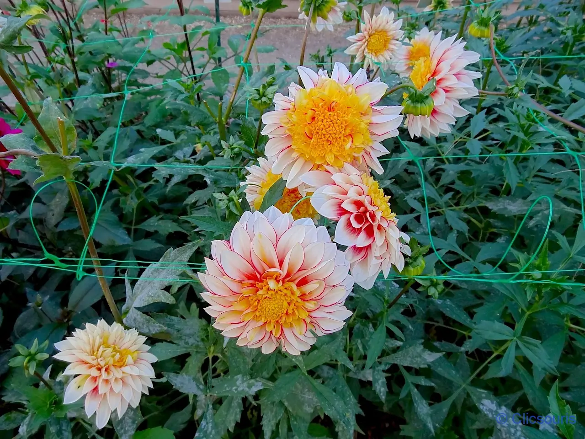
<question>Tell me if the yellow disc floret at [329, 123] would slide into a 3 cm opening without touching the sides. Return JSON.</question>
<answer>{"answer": false}</answer>
